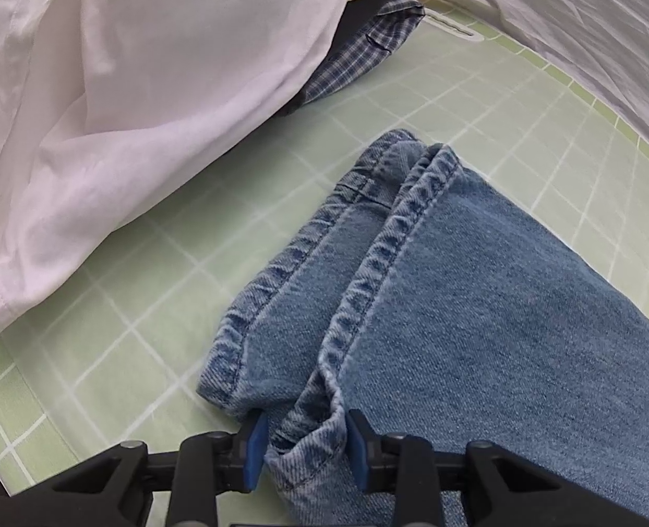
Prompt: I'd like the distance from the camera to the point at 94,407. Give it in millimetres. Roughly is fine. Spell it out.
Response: one hundred fifty-two millimetres

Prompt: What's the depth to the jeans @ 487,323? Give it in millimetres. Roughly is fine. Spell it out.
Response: one hundred eighty-four millimetres

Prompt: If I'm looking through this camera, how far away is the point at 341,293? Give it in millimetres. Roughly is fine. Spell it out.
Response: one hundred eighty-seven millimetres

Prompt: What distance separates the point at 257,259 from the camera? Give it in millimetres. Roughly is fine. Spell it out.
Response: two hundred two millimetres

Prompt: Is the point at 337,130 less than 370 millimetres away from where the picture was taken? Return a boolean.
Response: true

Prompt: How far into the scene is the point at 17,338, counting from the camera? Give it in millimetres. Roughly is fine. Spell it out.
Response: one hundred sixty-three millimetres

